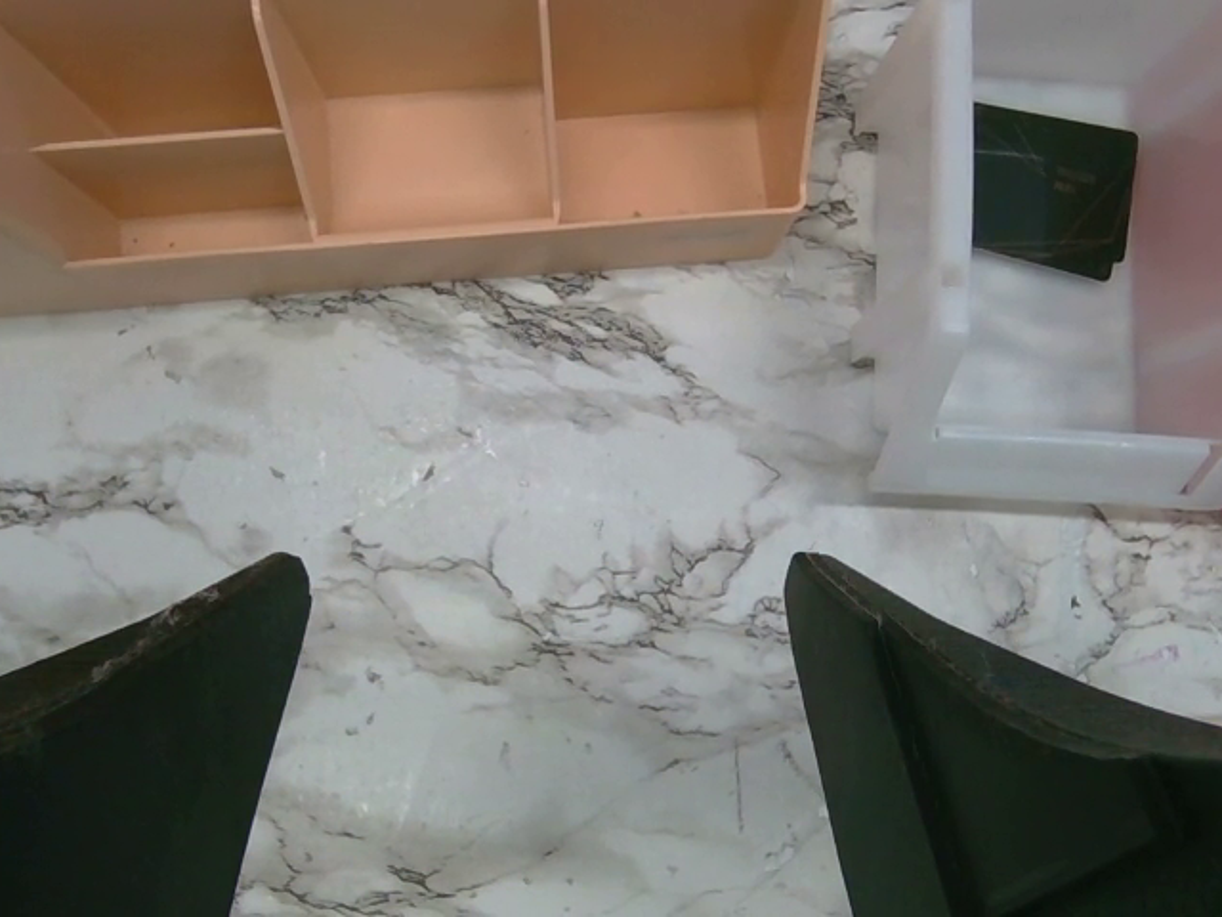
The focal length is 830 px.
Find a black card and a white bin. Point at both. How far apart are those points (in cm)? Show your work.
Black card: pixel (1056, 163), depth: about 31.3 cm
White bin: pixel (1074, 390), depth: about 30.8 cm
Difference across the image: about 8.7 cm
Depth difference = 31.3 - 30.8 = 0.5 cm
Total distance = sqrt(difference across the image^2 + depth difference^2) = sqrt(8.7^2 + 0.5^2) = 8.7 cm
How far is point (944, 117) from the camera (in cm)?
23.9
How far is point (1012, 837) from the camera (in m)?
0.07
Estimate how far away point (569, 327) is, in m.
0.31
